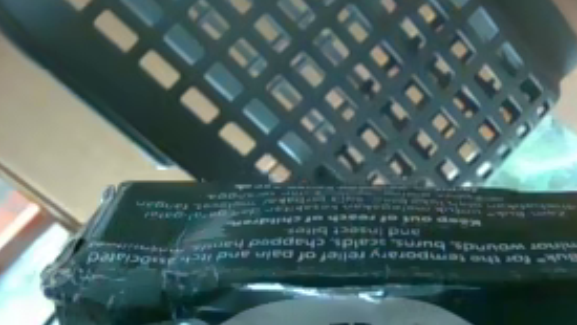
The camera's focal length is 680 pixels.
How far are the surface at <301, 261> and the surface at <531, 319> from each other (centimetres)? 2.2 cm
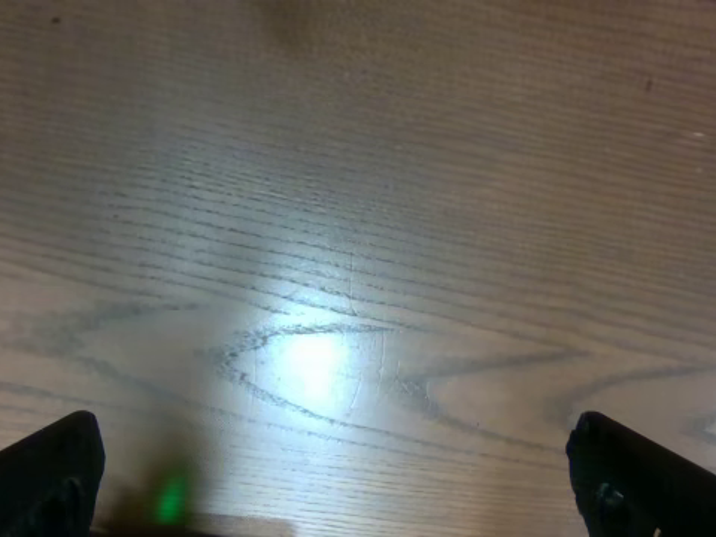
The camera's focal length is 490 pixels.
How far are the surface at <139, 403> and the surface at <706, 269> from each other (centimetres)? 33.1 cm
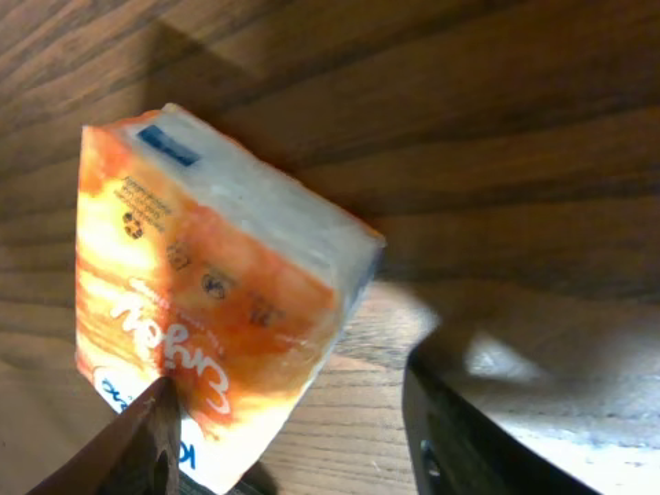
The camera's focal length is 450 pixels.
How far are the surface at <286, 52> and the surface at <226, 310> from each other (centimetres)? 4.5 cm
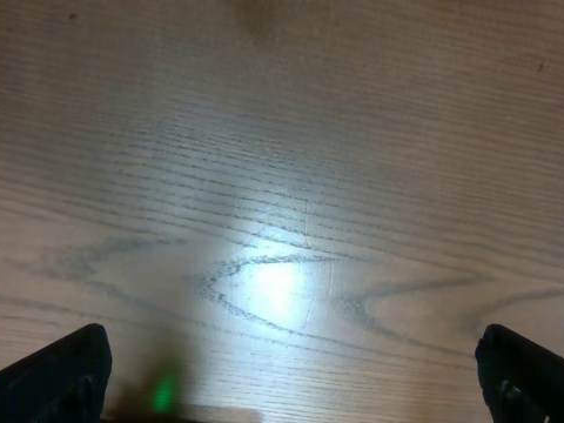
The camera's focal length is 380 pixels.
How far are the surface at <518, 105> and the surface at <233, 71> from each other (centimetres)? 17.2 cm
